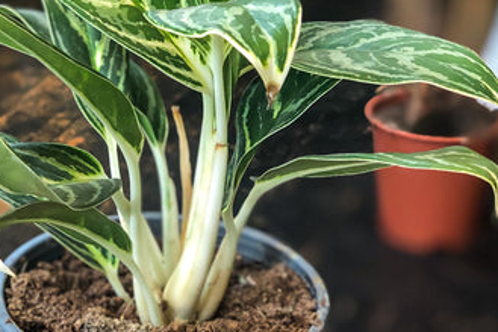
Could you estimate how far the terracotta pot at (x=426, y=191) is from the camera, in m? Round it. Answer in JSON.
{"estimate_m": 1.37}
